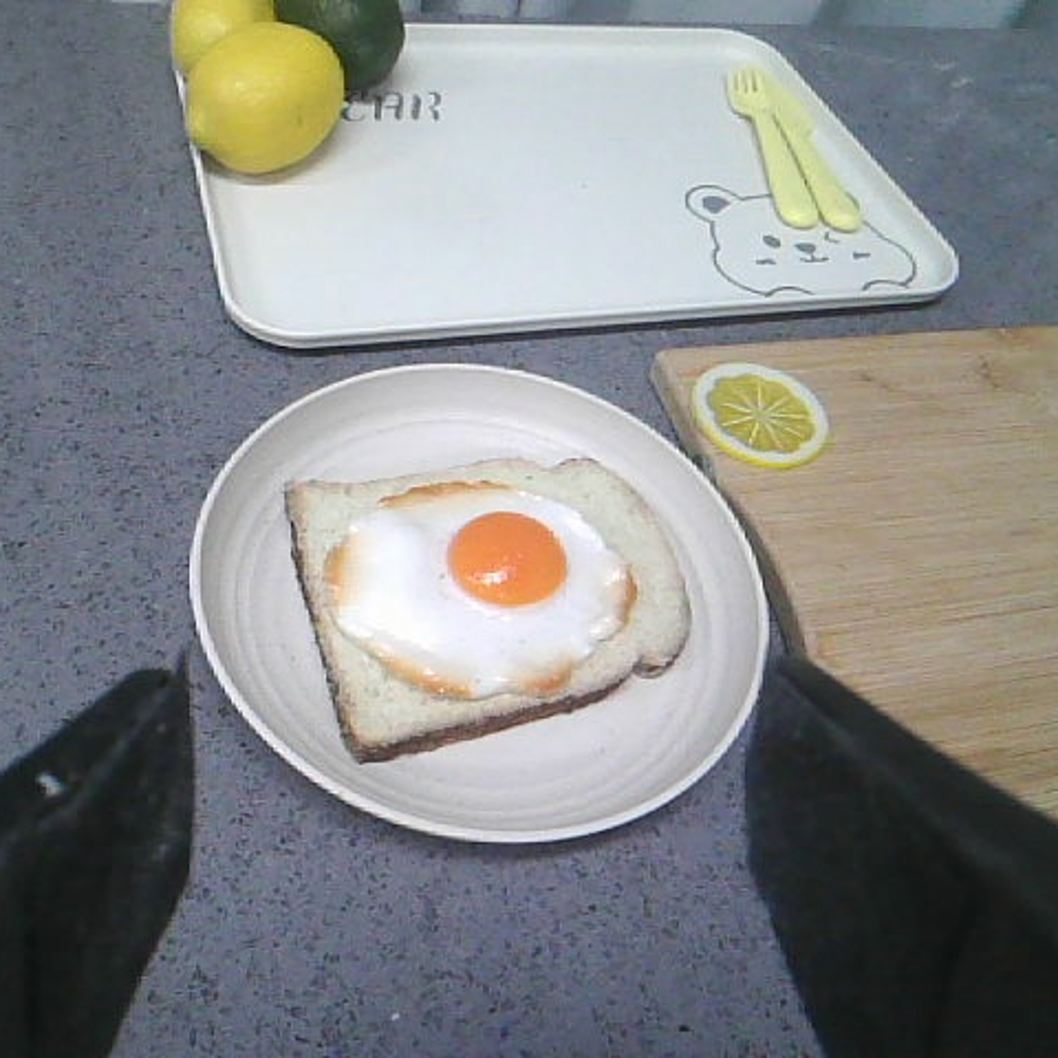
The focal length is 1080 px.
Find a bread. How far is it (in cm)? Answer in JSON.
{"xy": [389, 717], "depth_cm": 34.0}
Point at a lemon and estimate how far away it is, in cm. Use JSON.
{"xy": [757, 413], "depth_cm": 46.5}
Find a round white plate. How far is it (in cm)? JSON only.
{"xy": [580, 772], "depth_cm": 35.2}
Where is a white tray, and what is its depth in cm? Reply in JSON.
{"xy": [536, 177], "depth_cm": 58.9}
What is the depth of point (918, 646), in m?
0.406
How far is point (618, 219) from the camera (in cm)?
57.7
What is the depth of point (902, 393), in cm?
49.9
